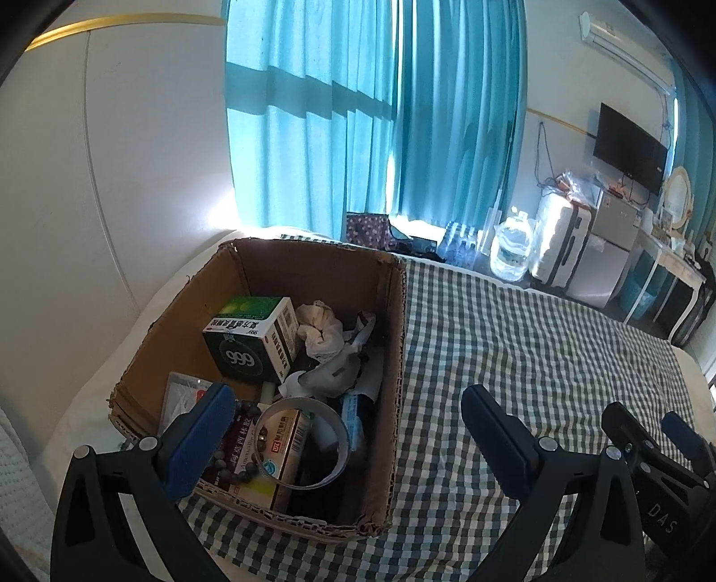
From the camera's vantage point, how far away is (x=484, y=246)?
71.98 inches

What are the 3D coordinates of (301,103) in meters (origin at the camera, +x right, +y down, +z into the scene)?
(-0.156, -0.699, 0.750)

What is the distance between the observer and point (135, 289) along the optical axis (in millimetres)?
391

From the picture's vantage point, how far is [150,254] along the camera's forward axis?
16.04 inches

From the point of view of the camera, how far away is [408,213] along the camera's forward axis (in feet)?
6.799

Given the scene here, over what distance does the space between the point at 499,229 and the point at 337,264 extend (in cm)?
161.0

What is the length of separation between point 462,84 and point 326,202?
140.2 centimetres

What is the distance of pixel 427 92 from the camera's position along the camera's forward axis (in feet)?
4.715

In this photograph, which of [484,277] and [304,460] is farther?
[484,277]

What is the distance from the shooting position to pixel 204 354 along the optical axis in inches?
11.04

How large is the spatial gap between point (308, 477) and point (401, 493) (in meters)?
0.096

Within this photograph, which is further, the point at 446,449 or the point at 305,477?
the point at 446,449

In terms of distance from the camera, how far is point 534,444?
0.060 m

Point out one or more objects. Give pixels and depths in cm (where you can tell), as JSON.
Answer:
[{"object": "flat yellow-and-red packet", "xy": [269, 452], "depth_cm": 21.7}, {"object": "open brown cardboard box", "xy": [313, 272], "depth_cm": 32.4}, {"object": "dark bead bracelet", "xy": [244, 448]}]

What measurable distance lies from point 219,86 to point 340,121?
77.8 cm

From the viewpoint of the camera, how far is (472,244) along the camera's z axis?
1.513 m

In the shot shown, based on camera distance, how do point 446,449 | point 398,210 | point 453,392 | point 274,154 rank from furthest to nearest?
point 398,210 → point 274,154 → point 453,392 → point 446,449

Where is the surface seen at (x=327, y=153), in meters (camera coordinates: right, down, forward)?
(-0.079, -0.616, 0.991)
